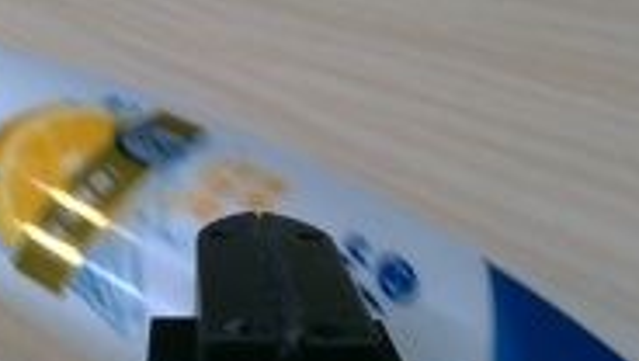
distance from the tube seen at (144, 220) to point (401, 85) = 0.091 meters
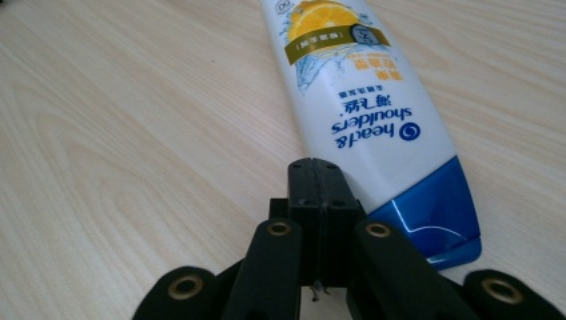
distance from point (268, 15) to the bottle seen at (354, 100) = 0.086 meters
